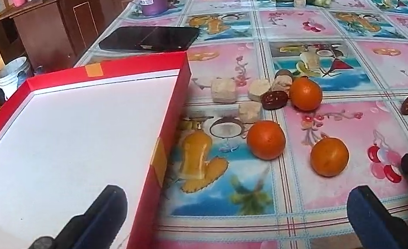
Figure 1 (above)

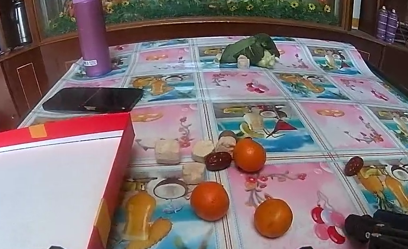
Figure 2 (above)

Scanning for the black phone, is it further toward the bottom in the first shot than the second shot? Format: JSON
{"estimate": "no"}
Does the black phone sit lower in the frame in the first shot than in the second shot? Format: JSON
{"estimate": "no"}
